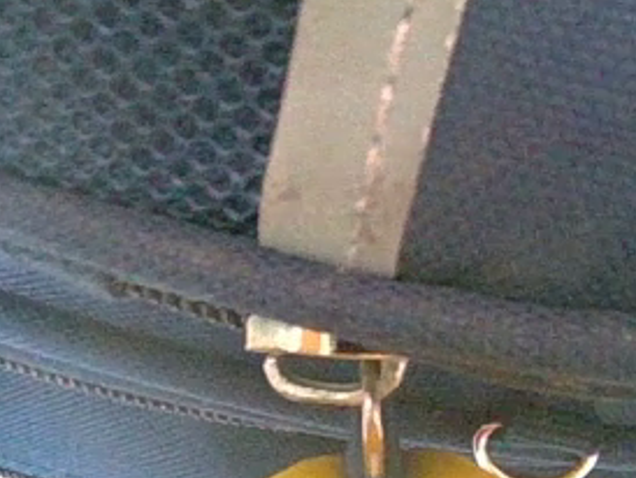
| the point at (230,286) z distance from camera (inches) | 2.9 |
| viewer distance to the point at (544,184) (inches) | 2.7 |
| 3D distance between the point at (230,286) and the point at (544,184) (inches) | 1.0 |
